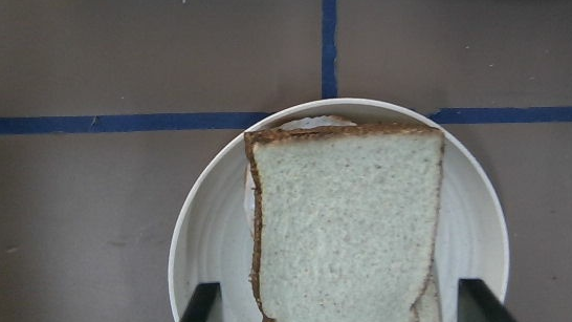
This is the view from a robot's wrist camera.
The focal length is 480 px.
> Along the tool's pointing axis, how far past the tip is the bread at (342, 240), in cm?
That'd be 9.4 cm.
